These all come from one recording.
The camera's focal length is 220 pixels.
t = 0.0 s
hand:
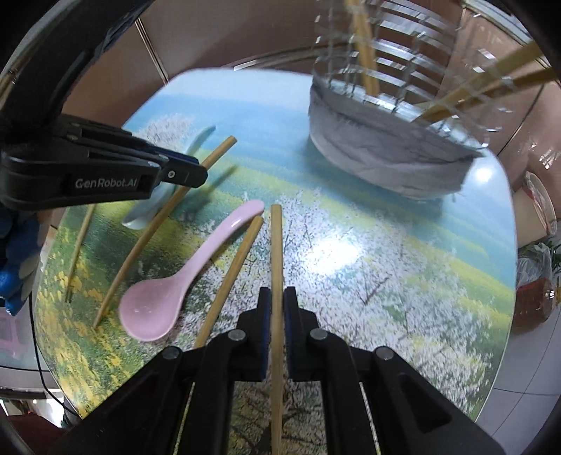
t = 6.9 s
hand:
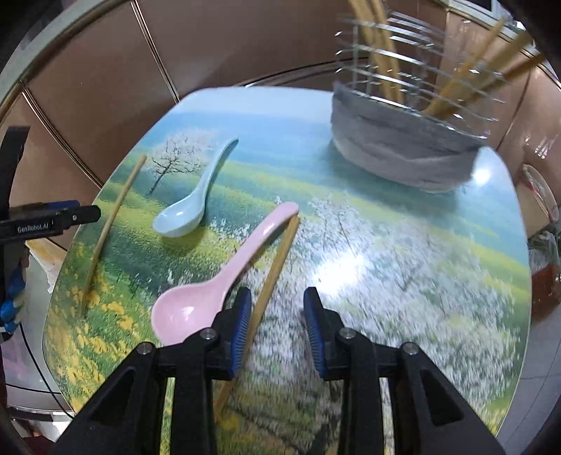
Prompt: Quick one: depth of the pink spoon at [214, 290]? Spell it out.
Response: fifteen centimetres

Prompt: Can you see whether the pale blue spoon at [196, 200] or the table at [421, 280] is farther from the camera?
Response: the pale blue spoon

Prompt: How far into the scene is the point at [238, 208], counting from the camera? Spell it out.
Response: twenty centimetres

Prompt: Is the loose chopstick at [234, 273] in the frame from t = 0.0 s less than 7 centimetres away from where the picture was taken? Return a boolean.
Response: false

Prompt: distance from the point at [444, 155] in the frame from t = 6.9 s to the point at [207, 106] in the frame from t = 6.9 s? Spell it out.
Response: thirty-five centimetres

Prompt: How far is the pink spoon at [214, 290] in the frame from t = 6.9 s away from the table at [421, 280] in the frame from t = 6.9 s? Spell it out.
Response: sixteen centimetres

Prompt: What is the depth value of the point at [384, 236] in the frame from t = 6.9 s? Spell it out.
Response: sixteen centimetres

